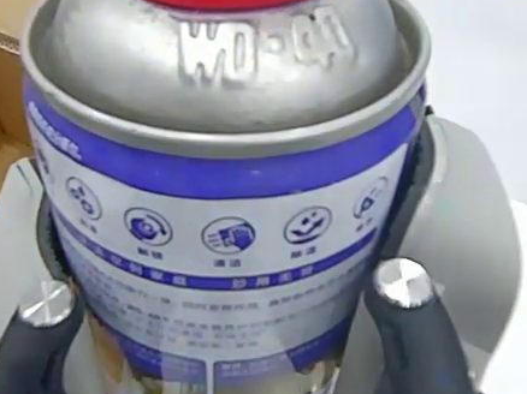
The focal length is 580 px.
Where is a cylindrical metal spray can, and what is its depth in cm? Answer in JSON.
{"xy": [228, 85], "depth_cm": 7.1}
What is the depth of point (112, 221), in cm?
8.0
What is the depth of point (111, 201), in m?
0.078
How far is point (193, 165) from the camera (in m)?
0.071
